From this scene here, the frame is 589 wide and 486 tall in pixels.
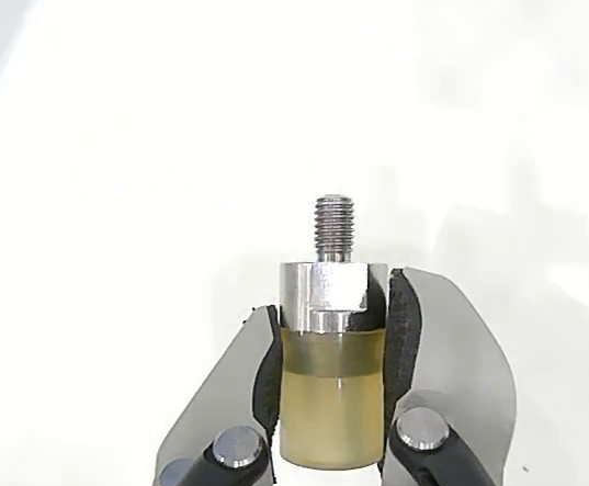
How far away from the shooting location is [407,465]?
0.072 metres

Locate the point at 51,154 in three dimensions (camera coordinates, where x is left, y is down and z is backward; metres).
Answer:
(0.084, -0.029, -0.189)

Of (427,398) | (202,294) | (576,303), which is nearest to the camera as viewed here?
(427,398)

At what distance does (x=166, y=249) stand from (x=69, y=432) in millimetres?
88

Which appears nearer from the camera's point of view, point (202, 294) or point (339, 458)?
point (339, 458)

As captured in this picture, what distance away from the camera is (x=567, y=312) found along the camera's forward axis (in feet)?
0.423

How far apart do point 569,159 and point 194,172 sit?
107 mm

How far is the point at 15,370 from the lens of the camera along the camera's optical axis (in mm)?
210

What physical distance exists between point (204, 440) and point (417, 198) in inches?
3.41

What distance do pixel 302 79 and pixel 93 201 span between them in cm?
8.3

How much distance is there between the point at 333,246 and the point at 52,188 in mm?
124

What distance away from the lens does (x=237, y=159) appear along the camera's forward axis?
0.529 ft

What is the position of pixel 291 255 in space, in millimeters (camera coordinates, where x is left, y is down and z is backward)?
(3, 4, -159)

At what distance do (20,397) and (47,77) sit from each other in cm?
12.1

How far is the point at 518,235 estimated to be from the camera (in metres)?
0.133

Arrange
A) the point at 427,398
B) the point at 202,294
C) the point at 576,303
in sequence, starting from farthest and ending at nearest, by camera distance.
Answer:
1. the point at 202,294
2. the point at 576,303
3. the point at 427,398

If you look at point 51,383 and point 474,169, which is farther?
point 51,383

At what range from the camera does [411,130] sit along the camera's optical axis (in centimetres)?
14.1

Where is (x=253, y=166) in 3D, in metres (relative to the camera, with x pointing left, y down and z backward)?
(0.014, -0.022, -0.159)

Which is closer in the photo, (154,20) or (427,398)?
(427,398)

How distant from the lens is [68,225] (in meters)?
0.190

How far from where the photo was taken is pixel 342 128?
14.7 cm

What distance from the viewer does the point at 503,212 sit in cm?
13.4
